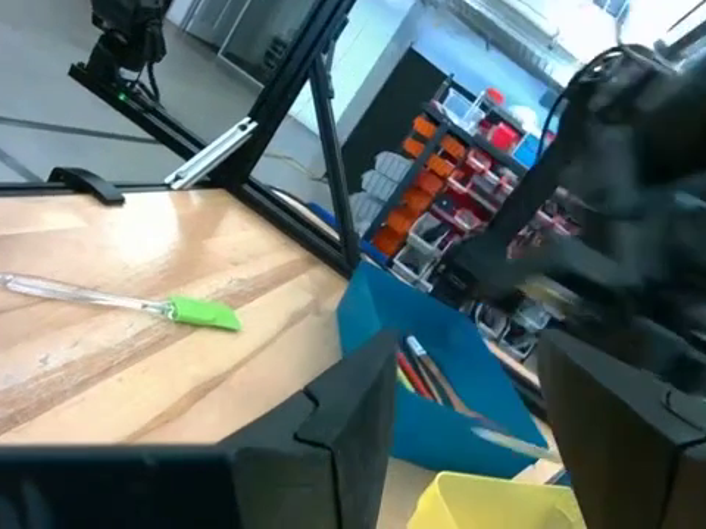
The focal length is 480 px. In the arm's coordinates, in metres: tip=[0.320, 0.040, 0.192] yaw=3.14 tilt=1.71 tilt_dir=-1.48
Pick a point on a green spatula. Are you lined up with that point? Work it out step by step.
Green spatula: pixel (190, 310)
Going straight down, the gripper lands: below the image
Error right in the image ≈ -0.123 m
Error up in the image ≈ 0.279 m
Image right, in the arm's axes = (cos(yaw), sin(yaw)) = (cos(3.14), sin(3.14)) = (-1.000, 0.002)
Image up, in the arm's axes = (-sin(yaw), cos(yaw)) = (-0.002, -1.000)
Move = error right × image right + error up × image up = -0.123 × (-1.000, 0.002) + 0.279 × (-0.002, -1.000) = (0.122, -0.279) m
Goal = tip + move = (0.320, 0.040) + (0.122, -0.279) = (0.442, -0.239) m
Distance to move = √(0.122² + (-0.279)²) = 0.305 m
Lined up (within 0.02 m)? 0.305 ≥ 0.02, so no
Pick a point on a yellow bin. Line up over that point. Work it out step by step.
Yellow bin: pixel (468, 501)
Going straight down, the gripper lands: below the image
Error right in the image ≈ 0.127 m
Error up in the image ≈ 0.192 m
Image right, in the arm's axes = (cos(yaw), sin(yaw)) = (cos(3.14), sin(3.14)) = (-1.000, 0.002)
Image up, in the arm's axes = (-sin(yaw), cos(yaw)) = (-0.002, -1.000)
Move = error right × image right + error up × image up = 0.127 × (-1.000, 0.002) + 0.192 × (-0.002, -1.000) = (-0.127, -0.192) m
Goal = tip + move = (0.320, 0.040) + (-0.127, -0.192) = (0.193, -0.152) m
Distance to move = √((-0.127)² + (-0.192)²) = 0.230 m
Lined up already (within 0.02 m)? 0.230 ≥ 0.02, so no
